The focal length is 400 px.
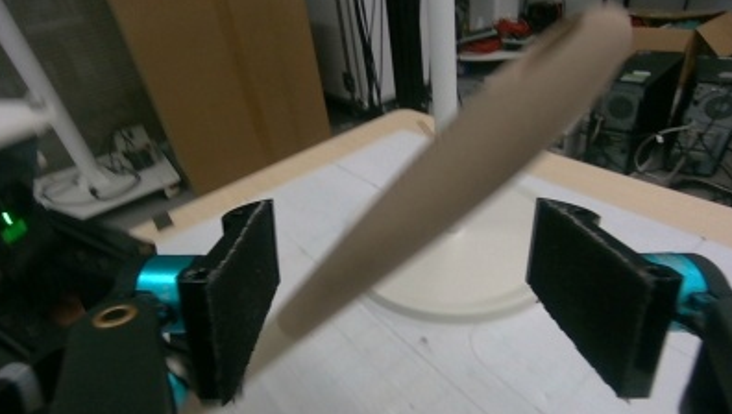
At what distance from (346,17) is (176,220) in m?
1.841

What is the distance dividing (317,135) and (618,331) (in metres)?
2.063

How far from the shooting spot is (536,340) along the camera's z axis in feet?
0.940

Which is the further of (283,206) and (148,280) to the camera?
(283,206)

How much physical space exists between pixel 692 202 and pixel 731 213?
0.029m

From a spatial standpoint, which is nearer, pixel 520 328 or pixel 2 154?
pixel 2 154

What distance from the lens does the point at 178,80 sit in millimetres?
1612

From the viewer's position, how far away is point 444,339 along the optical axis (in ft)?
0.982

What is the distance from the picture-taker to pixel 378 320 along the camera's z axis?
0.322m

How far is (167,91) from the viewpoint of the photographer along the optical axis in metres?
1.607

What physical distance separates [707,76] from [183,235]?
5.539 feet

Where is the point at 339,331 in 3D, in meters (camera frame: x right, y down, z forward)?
(-0.021, 0.099, 0.318)

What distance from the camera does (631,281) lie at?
0.078 meters

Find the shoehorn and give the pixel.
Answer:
(470, 163)

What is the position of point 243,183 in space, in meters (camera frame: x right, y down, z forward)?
(-0.175, -0.033, 0.571)

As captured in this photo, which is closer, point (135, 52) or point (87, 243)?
point (87, 243)

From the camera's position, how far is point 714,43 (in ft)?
6.287

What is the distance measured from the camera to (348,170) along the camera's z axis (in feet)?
1.751
